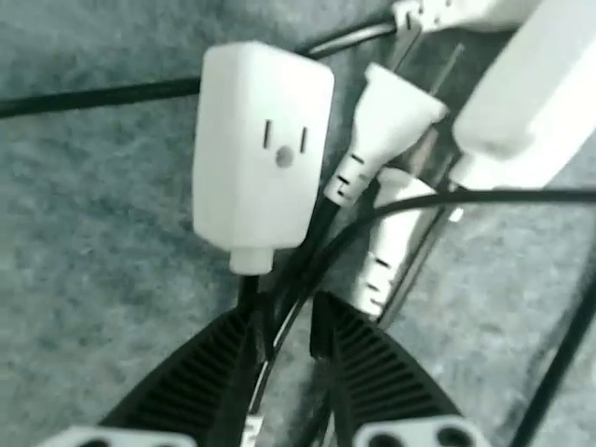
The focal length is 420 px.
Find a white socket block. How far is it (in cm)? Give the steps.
Pixel: (264, 150)
Opposite edges: (240, 274), (272, 46)
Span in pixels = sqrt((272 - 240)**2 + (274 - 46)**2) = 230 px
Actual span ~ 5.8 cm
Distance = focal length * actual span / span in pixels = 420 * 5.8 / 230 = 10.6 cm
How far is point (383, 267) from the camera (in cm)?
11.7
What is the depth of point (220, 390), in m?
0.088
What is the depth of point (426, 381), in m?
0.088
